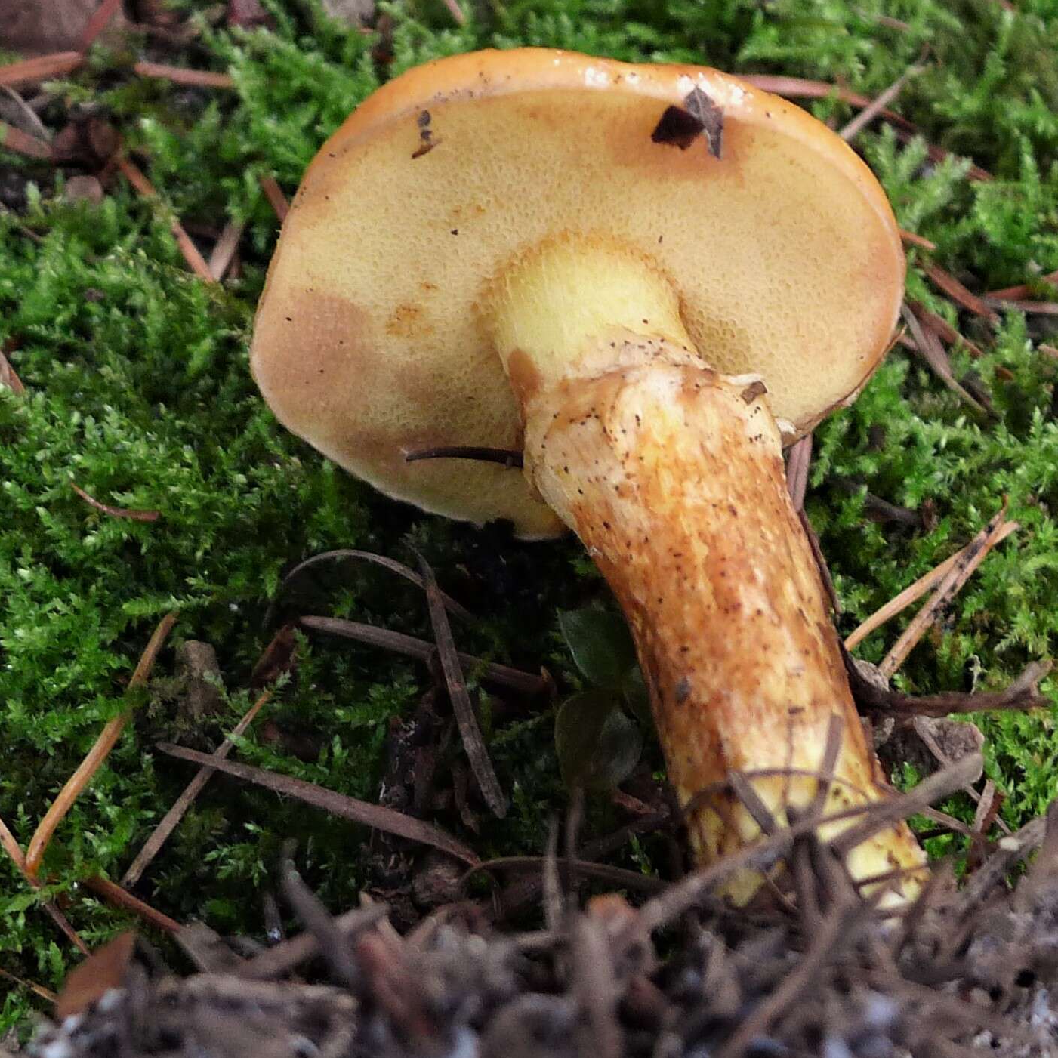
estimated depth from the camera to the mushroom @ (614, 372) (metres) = 0.16
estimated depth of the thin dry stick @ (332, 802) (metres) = 0.17
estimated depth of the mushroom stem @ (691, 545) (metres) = 0.16
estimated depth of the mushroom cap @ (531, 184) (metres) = 0.16
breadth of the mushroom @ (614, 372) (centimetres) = 6
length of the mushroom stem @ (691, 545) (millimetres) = 70
